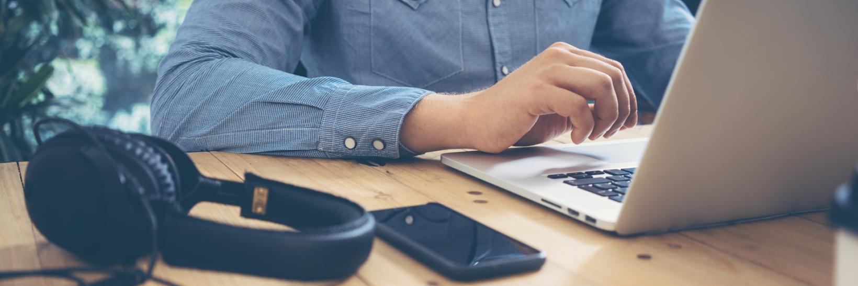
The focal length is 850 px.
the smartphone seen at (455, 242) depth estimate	56 centimetres
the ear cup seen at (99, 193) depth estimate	50 centimetres
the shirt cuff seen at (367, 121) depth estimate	84 centimetres
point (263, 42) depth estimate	103 centimetres
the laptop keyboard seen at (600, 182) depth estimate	70 centimetres
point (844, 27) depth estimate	60 centimetres
